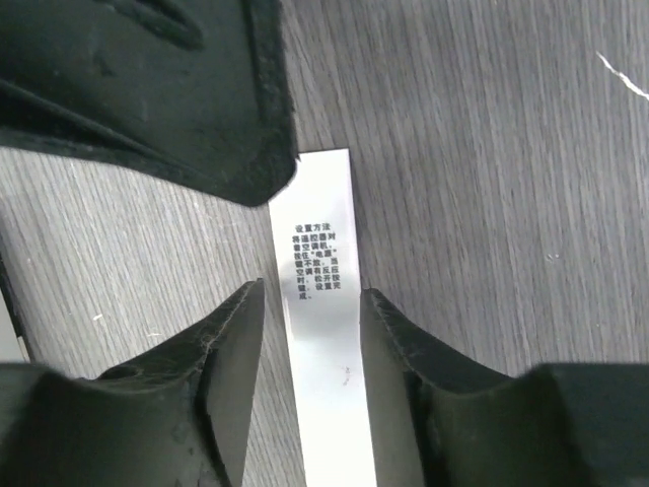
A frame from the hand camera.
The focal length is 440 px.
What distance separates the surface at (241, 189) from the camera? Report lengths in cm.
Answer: 8.2 cm
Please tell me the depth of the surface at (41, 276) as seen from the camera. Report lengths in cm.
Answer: 16.4 cm
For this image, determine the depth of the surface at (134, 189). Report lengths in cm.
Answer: 15.5 cm
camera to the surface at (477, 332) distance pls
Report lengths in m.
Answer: 0.162 m
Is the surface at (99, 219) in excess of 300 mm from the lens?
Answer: No
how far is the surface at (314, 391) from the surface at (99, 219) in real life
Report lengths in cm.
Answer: 10.3 cm
